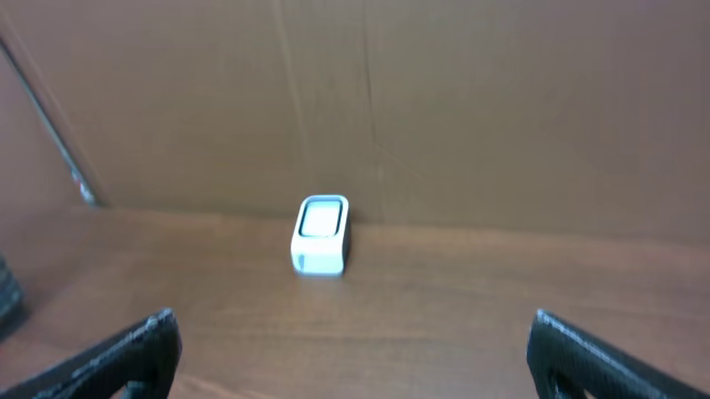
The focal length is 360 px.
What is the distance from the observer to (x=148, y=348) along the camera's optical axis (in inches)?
3.18

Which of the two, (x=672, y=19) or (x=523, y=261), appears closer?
(x=672, y=19)

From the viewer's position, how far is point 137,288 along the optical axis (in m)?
0.66

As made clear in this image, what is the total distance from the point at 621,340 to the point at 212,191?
0.80 m

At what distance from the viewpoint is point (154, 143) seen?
32.45 inches

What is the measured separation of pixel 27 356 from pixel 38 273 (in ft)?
0.84

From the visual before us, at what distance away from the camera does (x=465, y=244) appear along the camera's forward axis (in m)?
0.64

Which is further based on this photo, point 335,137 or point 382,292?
point 335,137

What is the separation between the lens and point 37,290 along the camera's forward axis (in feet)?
2.27

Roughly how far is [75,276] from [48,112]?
0.46 meters

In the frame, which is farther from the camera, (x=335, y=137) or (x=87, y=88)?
(x=87, y=88)

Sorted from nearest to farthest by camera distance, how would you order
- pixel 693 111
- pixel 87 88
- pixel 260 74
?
pixel 693 111
pixel 260 74
pixel 87 88

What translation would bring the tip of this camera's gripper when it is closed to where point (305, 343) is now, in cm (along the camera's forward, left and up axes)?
(41.2, 6.5, -17.1)

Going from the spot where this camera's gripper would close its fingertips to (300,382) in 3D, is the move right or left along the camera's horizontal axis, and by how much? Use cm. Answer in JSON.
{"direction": "left", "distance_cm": 6.6}

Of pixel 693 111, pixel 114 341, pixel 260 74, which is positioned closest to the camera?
pixel 114 341

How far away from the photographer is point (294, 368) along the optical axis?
475 millimetres

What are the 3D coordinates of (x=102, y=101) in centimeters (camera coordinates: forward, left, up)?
(80.8, 56.5, 21.8)

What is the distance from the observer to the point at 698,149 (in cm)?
50.6

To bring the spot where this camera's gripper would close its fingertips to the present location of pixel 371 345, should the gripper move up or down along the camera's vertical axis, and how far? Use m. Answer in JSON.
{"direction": "down", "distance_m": 0.166}

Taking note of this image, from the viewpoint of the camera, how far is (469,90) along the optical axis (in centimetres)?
55.5

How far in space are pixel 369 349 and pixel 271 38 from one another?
20.24 inches

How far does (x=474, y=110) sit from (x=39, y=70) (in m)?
0.96

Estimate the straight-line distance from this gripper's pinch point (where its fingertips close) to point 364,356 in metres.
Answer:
0.42

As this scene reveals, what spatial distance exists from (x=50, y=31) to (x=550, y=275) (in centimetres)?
106.4

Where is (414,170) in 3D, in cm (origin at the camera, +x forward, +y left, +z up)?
(65.6, -11.4, 5.0)

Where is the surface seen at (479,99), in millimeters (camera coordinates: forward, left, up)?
(558, -199, 153)

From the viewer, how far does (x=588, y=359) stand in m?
0.07
